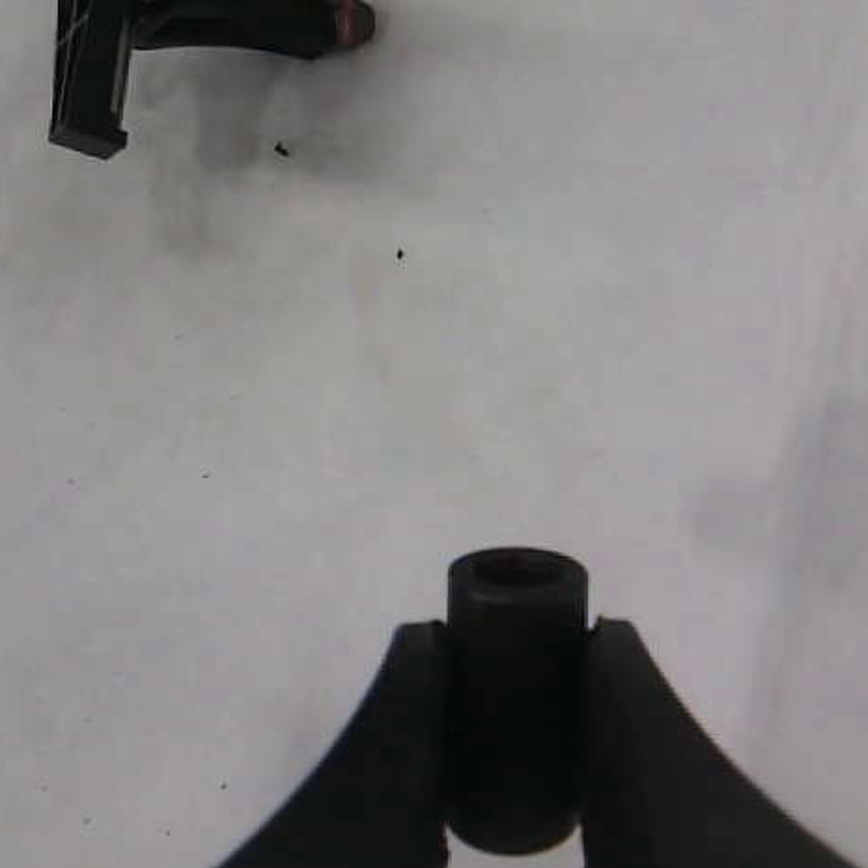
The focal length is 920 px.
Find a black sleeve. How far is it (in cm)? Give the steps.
Location: (516, 717)
Edges: (516, 547), (516, 855)
Apparent span = 855 - 547 = 308 px
True span: about 3.6 cm
Distance from the camera = focal length * true span / apparent span = 920 * 3.6 / 308 = 10.8 cm
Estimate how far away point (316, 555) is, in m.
0.33
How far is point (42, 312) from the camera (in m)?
0.37
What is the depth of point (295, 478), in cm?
33.9
